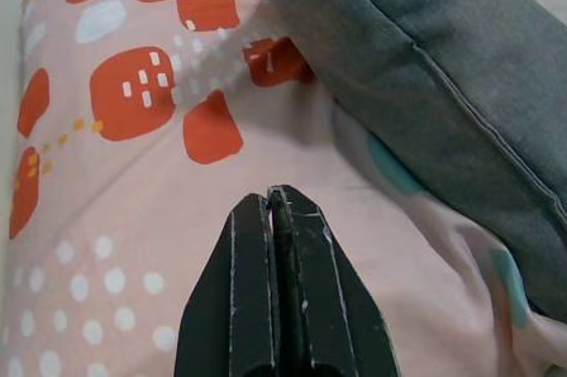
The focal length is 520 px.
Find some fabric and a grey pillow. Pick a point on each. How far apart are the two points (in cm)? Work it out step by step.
Fabric: pixel (171, 103), depth ≈ 35.5 cm
Grey pillow: pixel (500, 109), depth ≈ 25.7 cm
Offset across the image ≈ 17.7 cm
Depth offset = 35.5 − 25.7 = 9.8 cm
Straight-line distance = √(offset across the image² + depth offset²) = √(17.7² + 9.8²) = 20.2 cm
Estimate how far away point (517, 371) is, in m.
0.31
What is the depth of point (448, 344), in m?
0.30
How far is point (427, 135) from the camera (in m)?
0.28
